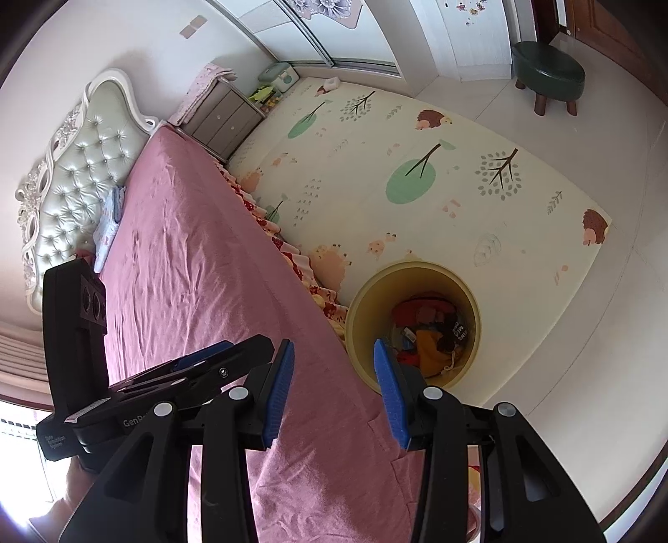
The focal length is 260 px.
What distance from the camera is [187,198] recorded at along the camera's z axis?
58.4 cm

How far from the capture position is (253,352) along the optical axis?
0.460 feet

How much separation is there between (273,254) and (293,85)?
1.551 metres

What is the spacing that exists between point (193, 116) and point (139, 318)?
1281 millimetres

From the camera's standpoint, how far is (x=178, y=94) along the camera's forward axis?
1197 millimetres

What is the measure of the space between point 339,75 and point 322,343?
1.478 m

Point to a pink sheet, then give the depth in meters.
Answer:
[201, 272], 0.449 meters

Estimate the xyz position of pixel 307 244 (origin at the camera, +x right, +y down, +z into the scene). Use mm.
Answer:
(-96, -142, 985)

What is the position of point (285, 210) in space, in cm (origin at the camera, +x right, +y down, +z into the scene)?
(-20.7, -30.9, 109.0)

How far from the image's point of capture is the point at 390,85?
94.4 cm

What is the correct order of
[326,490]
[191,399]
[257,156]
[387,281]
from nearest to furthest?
[191,399] < [326,490] < [387,281] < [257,156]

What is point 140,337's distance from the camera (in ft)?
1.799

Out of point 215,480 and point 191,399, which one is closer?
point 215,480

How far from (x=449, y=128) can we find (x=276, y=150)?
898 millimetres

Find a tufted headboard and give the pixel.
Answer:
[79,176]

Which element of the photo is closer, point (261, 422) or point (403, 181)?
point (261, 422)

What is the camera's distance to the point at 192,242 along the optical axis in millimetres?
494

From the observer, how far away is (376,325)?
661mm

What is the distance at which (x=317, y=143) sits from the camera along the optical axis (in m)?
1.115

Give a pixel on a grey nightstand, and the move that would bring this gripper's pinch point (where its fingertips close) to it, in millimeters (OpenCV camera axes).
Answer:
(221,121), offset (-701, -1040, 1152)
